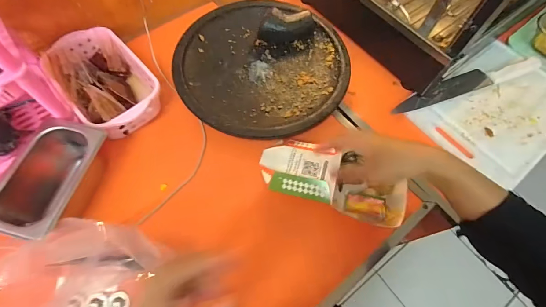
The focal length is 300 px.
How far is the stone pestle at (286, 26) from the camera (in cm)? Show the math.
Edges: (261, 25), (315, 29)
Actual size ≈ 11.4 cm
Size in the image = √((315 - 261)² + (29 - 25)²) = 54 px
Depth = focal length · actual size / size in the image = 300 · 11.4 / 54 = 63.3 cm
